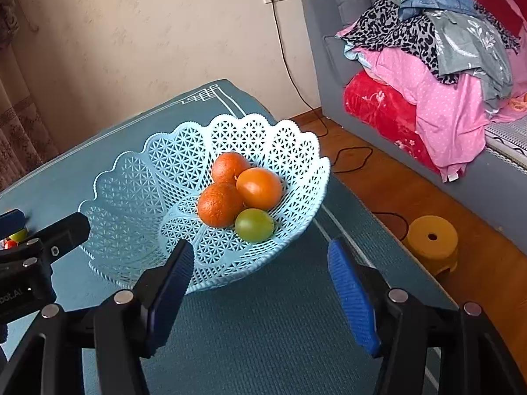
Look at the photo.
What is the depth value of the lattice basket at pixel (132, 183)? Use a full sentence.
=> Seen from the camera, the lattice basket at pixel (132, 183) lies at a depth of 25.8 centimeters.
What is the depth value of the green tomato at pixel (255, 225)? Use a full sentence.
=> Seen from the camera, the green tomato at pixel (255, 225) lies at a depth of 19.7 centimeters.
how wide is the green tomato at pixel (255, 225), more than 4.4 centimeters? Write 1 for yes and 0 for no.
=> 0
